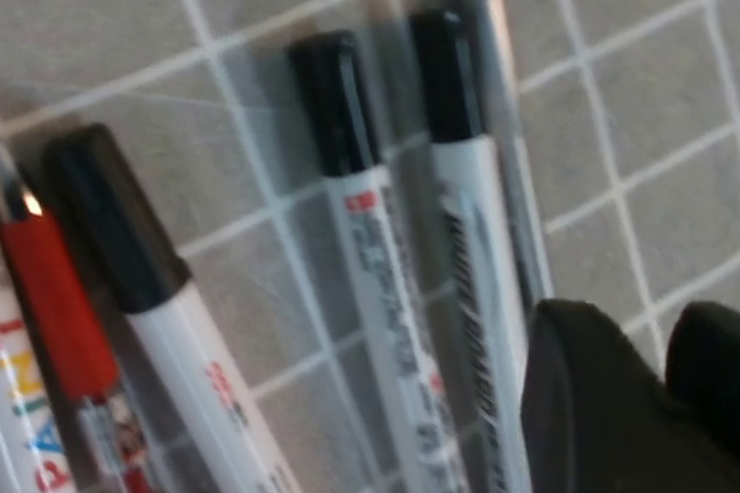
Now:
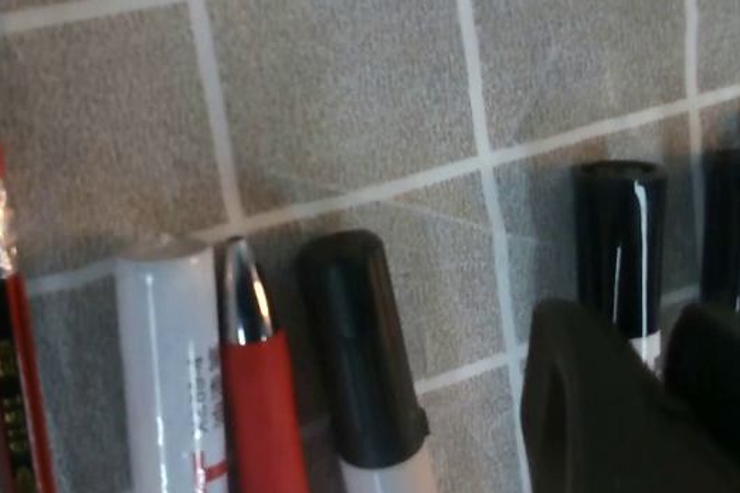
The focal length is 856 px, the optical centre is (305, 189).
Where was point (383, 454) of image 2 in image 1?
[150, 297]
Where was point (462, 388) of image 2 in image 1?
[235, 243]
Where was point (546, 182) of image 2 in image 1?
[269, 59]
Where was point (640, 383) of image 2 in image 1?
on the gripper
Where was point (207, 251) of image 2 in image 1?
out of view
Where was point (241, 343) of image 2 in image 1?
[13, 222]
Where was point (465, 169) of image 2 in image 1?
[193, 58]
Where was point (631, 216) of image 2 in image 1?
[331, 68]
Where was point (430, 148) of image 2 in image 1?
[155, 44]
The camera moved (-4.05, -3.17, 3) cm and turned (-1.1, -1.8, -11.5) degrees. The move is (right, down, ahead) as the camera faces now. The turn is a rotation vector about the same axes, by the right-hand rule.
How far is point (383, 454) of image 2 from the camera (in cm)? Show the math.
Same point in image 1: (150, 297)
Lens distortion: small
Corrected for the turn = (150, 297) rotated by (1.1, 1.8, 11.5) degrees = (161, 250)
Shift in x = 161 − 383 = -222 px
Pixels from centre = 161 − 305 = -144 px
Depth = (focal length × move right − pixels from centre × move ahead) / shift = (856 × (-4.05) − (-144) × 3) / (-222) = (-3466.8 − (-432)) / (-222) = -3034.8 / (-222) = 13.7 cm
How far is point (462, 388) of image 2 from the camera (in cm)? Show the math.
Same point in image 1: (235, 243)
Lens distortion: small
Corrected for the turn = (235, 243) rotated by (1.1, 1.8, 11.5) degrees = (254, 214)
Shift in x = 254 − 462 = -208 px
Pixels from centre = 254 − 305 = -51 px
Depth = (focal length × move right − pixels from centre × move ahead) / shift = (856 × (-4.05) − (-51) × 3) / (-208) = (-3466.8 − (-153)) / (-208) = -3313.8 / (-208) = 15.9 cm
